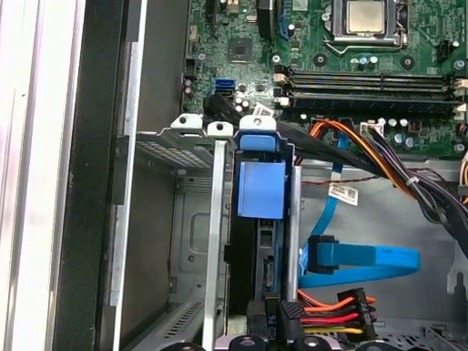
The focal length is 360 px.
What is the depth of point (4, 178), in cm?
34.8
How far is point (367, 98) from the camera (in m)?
0.28
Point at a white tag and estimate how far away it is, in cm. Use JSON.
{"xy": [346, 193], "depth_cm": 26.6}
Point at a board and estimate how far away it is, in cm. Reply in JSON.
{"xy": [437, 2], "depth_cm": 31.6}
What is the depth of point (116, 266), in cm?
16.1
